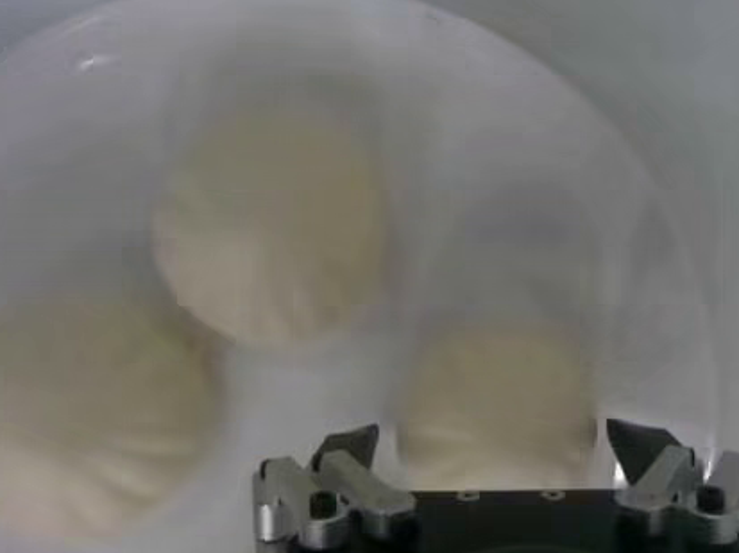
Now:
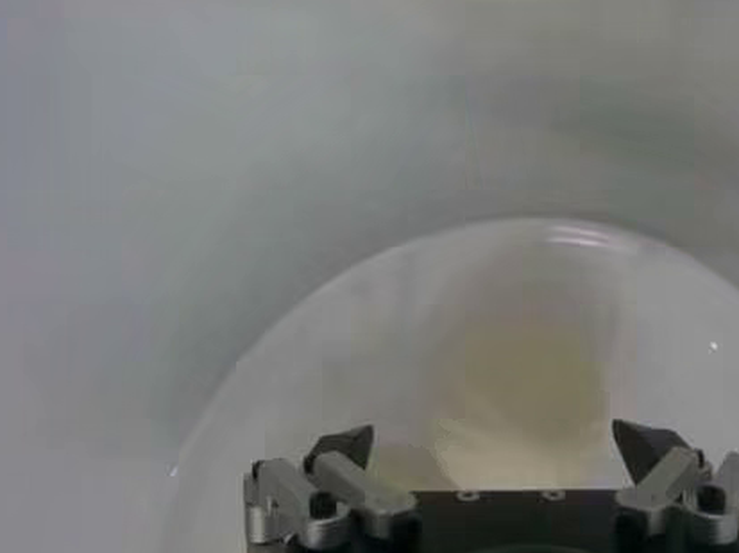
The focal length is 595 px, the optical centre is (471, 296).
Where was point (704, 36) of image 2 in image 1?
out of view
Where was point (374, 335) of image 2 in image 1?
[85, 146]
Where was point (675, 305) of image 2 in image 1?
[473, 103]
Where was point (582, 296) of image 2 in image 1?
[351, 92]
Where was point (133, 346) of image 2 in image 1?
out of view
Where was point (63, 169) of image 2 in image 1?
out of view
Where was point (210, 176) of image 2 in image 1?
out of view
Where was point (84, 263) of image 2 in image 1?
out of view
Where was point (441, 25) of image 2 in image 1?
out of view
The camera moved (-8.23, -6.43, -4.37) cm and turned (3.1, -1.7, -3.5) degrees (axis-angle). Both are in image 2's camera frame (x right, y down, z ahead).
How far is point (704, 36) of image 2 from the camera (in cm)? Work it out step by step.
Same point in image 1: out of view, so can't triangulate
Depth ≈ 27.8 cm
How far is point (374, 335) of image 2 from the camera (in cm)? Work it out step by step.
Same point in image 1: (85, 146)
Lens distortion: small
Without the rotation = (85, 146) rotated by (-3.1, 1.7, 3.5) degrees = (123, 160)
Shift in x = 123 − 374 = -251 px
Pixels from centre = 123 − 471 = -348 px
Depth = (focal length × move right − pixels from centre × move ahead) ÷ shift = (595 × (-8.23) − (-348) × (-4.37)) ÷ (-251) = (-4896.85 − 1520.76) ÷ (-251) = -6417.61 ÷ (-251) = 25.6 cm
